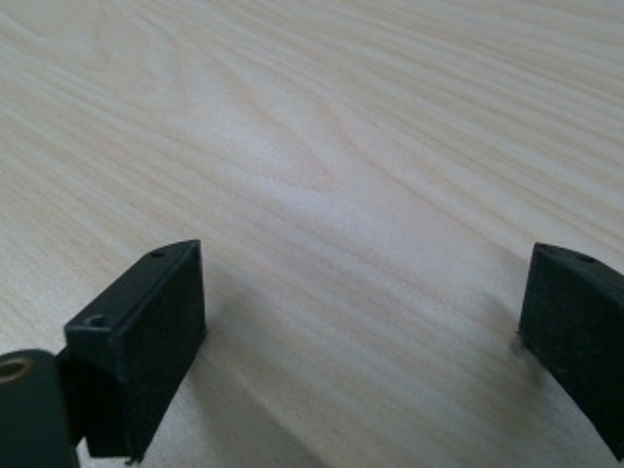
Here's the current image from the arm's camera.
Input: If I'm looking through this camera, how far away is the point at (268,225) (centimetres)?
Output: 11.7
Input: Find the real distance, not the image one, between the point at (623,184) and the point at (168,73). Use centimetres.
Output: 15.0
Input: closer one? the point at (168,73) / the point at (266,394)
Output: point at (266,394)
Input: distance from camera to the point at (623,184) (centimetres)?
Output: 12.2
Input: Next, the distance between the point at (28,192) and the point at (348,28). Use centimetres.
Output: 12.1
